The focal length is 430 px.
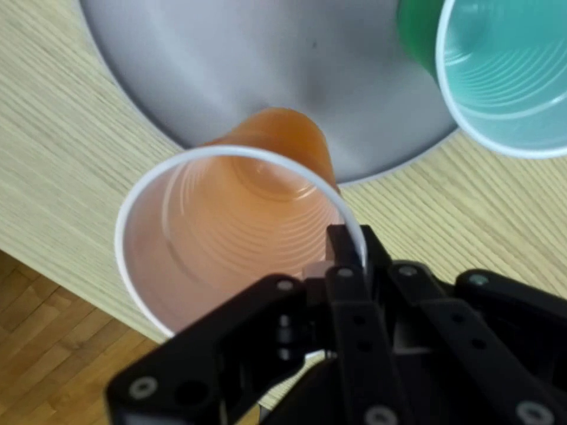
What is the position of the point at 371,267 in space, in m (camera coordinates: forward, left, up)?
(0.140, -0.028, -0.018)

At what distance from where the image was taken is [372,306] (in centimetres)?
10.6

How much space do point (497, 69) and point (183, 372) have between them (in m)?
0.234

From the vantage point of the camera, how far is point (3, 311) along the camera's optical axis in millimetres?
1332

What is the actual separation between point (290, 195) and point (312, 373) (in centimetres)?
17.3

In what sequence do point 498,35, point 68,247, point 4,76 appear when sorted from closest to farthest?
point 498,35 → point 4,76 → point 68,247

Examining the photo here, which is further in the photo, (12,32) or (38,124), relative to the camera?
(38,124)

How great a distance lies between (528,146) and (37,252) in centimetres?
33.4

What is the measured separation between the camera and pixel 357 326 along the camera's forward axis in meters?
0.098

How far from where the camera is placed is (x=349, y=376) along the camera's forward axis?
3.19 inches

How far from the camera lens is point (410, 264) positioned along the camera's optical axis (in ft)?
0.441

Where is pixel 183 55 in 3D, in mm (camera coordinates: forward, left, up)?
(261, 61, 95)

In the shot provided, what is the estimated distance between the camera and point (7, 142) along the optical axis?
0.299 m

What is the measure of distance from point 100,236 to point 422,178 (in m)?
0.241

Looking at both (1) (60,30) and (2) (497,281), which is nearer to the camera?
(2) (497,281)

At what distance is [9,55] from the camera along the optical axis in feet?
0.896

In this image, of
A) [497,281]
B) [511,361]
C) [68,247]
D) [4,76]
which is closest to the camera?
[511,361]

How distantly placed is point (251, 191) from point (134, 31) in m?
0.118

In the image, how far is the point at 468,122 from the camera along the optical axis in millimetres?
165

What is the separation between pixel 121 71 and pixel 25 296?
1299 mm

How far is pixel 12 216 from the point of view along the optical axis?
323 millimetres

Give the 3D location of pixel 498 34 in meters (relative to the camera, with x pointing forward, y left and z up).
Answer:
(0.254, -0.124, 0.103)

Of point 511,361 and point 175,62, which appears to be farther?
point 175,62
